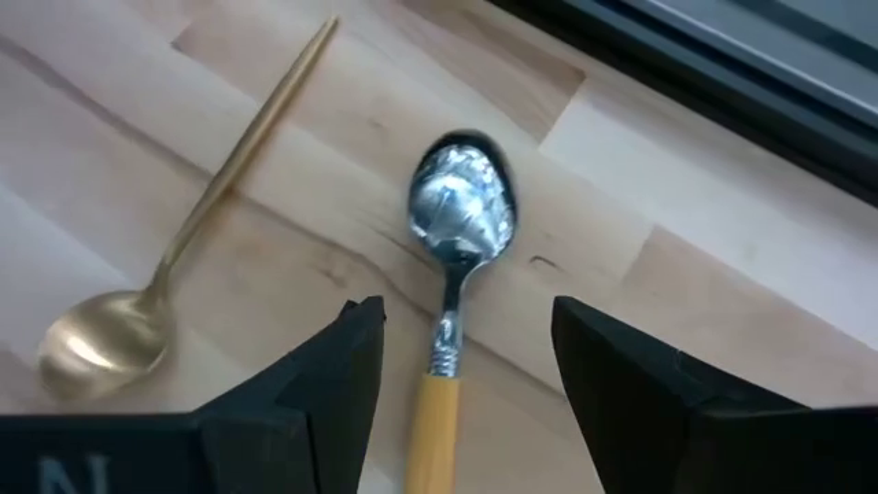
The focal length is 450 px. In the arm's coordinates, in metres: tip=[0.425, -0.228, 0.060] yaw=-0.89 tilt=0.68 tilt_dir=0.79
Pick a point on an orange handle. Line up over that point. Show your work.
Orange handle: pixel (434, 430)
Going straight down, the gripper lands at: (478, 340)
Error right in the picture ≈ -0.015 m
Error up in the picture ≈ -0.029 m
Picture right, in the arm's axes = (cos(yaw), sin(yaw)) = (cos(-0.89), sin(-0.89)) = (0.629, -0.777)
Picture up, in the arm's axes = (-sin(yaw), cos(yaw)) = (0.777, 0.629)
Move = error right × picture right + error up × picture up = -0.015 × (0.629, -0.777) + (-0.029) × (0.777, 0.629) = (-0.032, -0.007) m
Target = tip + move = (0.425, -0.228) + (-0.032, -0.007) = (0.393, -0.235) m
Distance to move = √((-0.032)² + (-0.007)²) = 0.033 m
Lined up to begin with (within 0.02 m)? 0.033 ≥ 0.02, so no
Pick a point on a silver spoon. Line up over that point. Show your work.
Silver spoon: pixel (461, 199)
Going straight down, the gripper lands at: (478, 340)
Error right in the picture ≈ -0.005 m
Error up in the picture ≈ 0.049 m
Picture right, in the arm's axes = (cos(yaw), sin(yaw)) = (cos(-0.89), sin(-0.89)) = (0.629, -0.777)
Picture up, in the arm's axes = (-sin(yaw), cos(yaw)) = (0.777, 0.629)
Move = error right × picture right + error up × picture up = -0.005 × (0.629, -0.777) + 0.049 × (0.777, 0.629) = (0.035, 0.035) m
Target = tip + move = (0.425, -0.228) + (0.035, 0.035) = (0.460, -0.193) m
Distance to move = √(0.035² + 0.035²) = 0.049 m
Lined up to begin with (within 0.02 m)? 0.049 ≥ 0.02, so no
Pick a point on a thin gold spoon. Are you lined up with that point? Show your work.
Thin gold spoon: pixel (104, 343)
Going straight down, the gripper lands at: (478, 340)
Error right in the picture ≈ -0.127 m
Error up in the picture ≈ -0.003 m
Picture right, in the arm's axes = (cos(yaw), sin(yaw)) = (cos(-0.89), sin(-0.89)) = (0.629, -0.777)
Picture up, in the arm's axes = (-sin(yaw), cos(yaw)) = (0.777, 0.629)
Move = error right × picture right + error up × picture up = -0.127 × (0.629, -0.777) + (-0.003) × (0.777, 0.629) = (-0.082, 0.097) m
Target = tip + move = (0.425, -0.228) + (-0.082, 0.097) = (0.343, -0.131) m
Distance to move = √((-0.082)² + 0.097²) = 0.127 m
Lined up (within 0.02 m)? 0.127 ≥ 0.02, so no
